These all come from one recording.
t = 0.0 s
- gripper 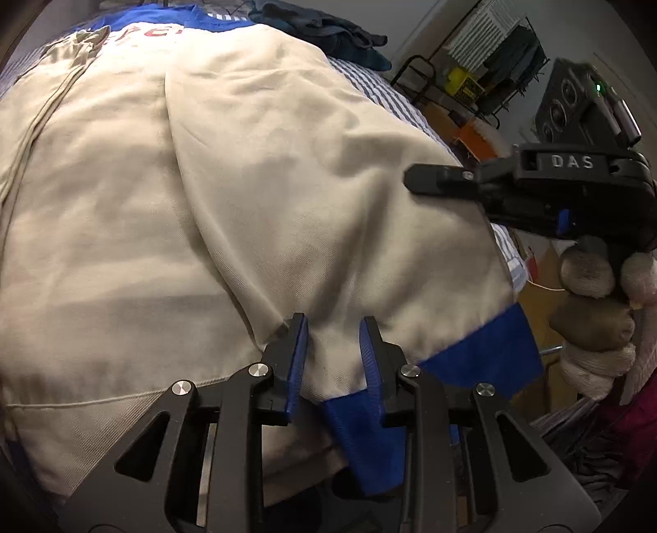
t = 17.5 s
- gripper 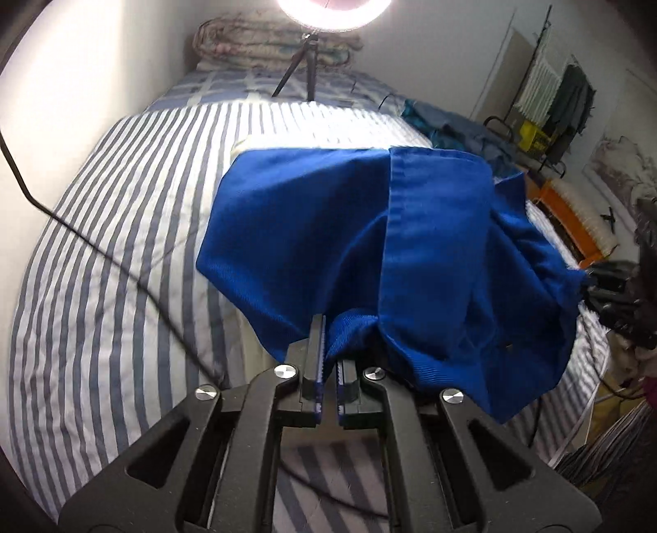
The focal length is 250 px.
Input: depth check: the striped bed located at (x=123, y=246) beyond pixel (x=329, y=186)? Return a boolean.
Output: True
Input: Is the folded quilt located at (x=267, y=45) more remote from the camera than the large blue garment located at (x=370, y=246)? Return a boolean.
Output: True
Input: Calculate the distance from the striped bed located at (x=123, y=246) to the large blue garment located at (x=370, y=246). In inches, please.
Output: 8.7 inches.
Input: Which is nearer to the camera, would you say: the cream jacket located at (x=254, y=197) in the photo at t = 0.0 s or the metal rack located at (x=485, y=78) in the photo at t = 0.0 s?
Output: The cream jacket.
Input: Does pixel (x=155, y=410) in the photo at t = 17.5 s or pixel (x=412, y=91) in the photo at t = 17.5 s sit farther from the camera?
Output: Pixel (x=412, y=91) in the photo at t = 17.5 s.
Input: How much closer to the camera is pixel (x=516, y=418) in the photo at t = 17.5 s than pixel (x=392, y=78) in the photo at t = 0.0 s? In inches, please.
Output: 65.6 inches.
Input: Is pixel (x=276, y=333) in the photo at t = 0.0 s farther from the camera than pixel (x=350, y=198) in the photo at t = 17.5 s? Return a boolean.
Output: False
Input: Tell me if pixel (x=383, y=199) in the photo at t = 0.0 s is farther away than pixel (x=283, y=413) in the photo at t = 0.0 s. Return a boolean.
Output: True
